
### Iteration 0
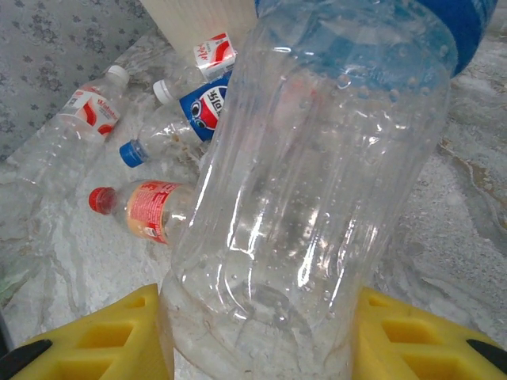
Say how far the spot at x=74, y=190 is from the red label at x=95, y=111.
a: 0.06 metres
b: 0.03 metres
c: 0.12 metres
c
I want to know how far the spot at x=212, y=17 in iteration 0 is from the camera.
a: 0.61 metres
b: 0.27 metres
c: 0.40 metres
c
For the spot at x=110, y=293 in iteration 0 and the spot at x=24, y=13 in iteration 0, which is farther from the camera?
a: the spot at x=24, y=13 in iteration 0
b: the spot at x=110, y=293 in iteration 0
a

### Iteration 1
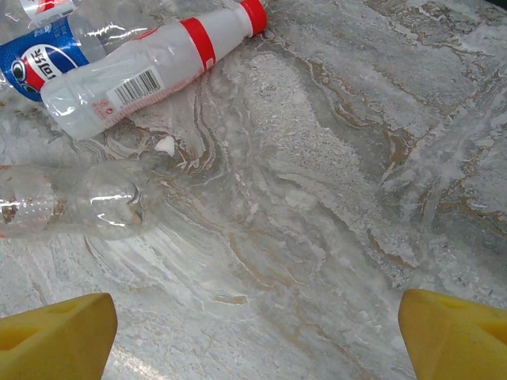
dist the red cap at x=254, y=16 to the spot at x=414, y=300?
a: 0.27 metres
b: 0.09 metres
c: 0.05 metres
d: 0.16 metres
a

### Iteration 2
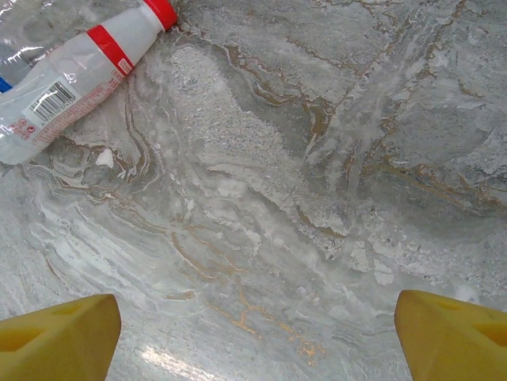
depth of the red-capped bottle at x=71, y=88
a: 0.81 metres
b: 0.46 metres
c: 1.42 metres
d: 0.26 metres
d
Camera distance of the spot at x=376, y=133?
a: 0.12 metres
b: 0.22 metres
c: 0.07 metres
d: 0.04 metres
b
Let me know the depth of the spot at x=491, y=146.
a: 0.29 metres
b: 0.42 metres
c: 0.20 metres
c
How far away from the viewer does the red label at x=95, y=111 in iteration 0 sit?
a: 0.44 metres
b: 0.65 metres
a
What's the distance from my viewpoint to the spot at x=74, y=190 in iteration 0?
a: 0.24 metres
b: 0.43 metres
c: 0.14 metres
b
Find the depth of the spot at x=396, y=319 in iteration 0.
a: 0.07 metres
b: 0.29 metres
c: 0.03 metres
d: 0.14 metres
a
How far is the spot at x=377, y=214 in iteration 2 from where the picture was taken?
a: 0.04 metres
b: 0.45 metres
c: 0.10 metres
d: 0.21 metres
d
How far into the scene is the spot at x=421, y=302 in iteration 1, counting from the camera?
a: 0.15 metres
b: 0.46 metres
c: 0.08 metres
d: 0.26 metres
c
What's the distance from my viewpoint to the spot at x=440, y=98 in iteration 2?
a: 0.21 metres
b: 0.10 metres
a
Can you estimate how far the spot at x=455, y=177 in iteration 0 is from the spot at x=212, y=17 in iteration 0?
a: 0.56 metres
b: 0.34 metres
b
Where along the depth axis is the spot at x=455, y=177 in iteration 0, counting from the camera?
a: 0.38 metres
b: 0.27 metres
b
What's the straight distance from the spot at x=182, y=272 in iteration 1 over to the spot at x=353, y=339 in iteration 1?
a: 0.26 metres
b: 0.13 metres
b
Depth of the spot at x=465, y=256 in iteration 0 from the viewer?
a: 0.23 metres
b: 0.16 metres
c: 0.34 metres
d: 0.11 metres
a
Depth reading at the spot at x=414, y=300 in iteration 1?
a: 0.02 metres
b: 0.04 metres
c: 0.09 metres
c
